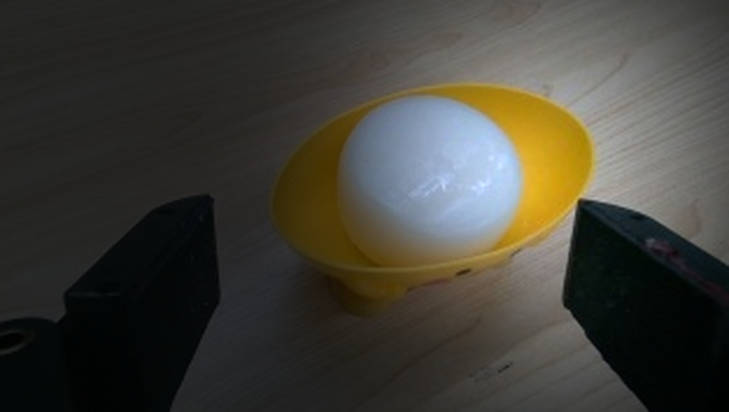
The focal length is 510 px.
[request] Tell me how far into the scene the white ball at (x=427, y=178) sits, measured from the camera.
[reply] 0.170m
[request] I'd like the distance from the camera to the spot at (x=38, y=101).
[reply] 0.250m
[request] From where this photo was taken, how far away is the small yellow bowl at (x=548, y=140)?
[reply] 0.208m
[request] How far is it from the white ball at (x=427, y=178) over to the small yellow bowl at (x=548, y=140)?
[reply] 0.068m
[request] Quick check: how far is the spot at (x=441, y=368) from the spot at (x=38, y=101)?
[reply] 0.235m
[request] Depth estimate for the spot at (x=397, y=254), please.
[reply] 0.171m
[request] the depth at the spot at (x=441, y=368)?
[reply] 0.202m
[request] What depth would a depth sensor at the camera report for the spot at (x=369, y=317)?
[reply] 0.210m
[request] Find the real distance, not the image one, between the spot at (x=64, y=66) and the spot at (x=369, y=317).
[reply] 0.212m
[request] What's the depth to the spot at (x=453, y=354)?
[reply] 0.205m
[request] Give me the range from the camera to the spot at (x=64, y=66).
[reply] 0.264m
